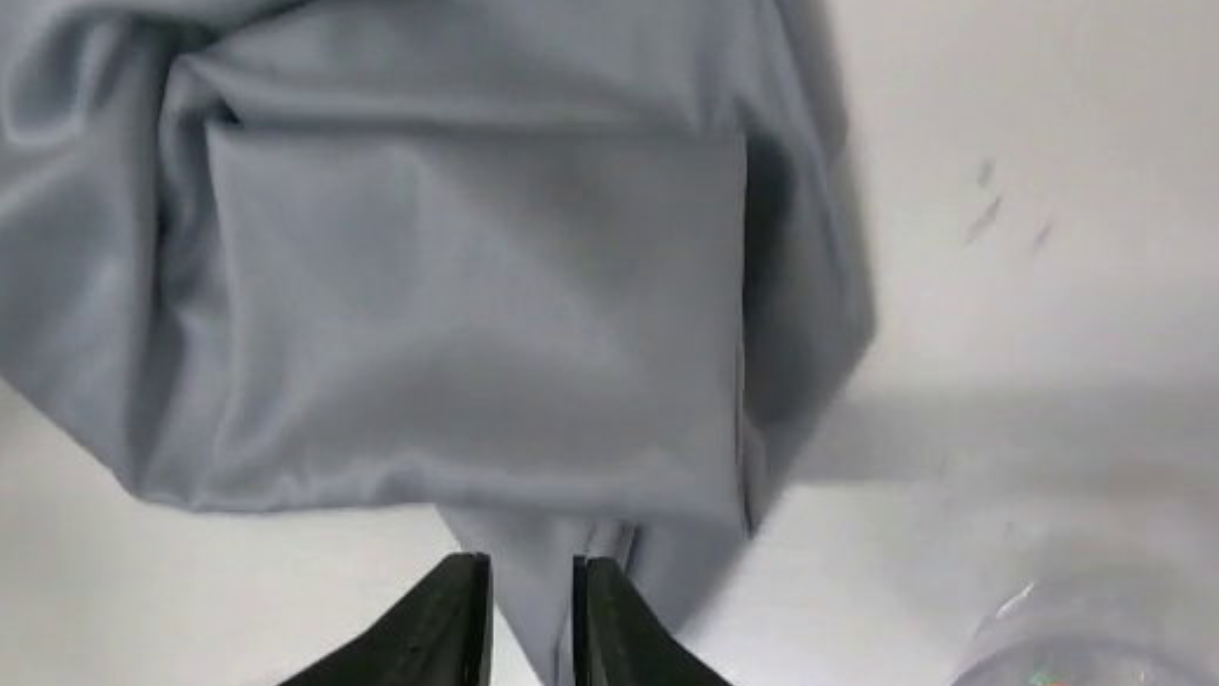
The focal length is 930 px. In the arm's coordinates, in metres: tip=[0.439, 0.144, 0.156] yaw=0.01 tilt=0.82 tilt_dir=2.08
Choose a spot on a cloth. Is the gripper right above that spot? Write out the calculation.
Cloth: pixel (327, 205)
Where the gripper would land: (698, 486)
Error right in the picture ≈ -0.138 m
Error up in the picture ≈ 0.073 m
Picture right, in the arm's axes = (cos(yaw), sin(yaw)) = (cos(0.01), sin(0.01)) = (1.000, 0.010)
Picture up, in the arm's axes = (-sin(yaw), cos(yaw)) = (-0.010, 1.000)
Move = error right × picture right + error up × picture up = -0.138 × (1.000, 0.010) + 0.073 × (-0.010, 1.000) = (-0.139, 0.072) m
New position = tip + move = (0.439, 0.144) + (-0.139, 0.072) = (0.300, 0.216) m
Distance to move = √((-0.139)² + 0.072²) = 0.157 m
Lined up (within 0.02 m)? 0.157 ≥ 0.02, so no
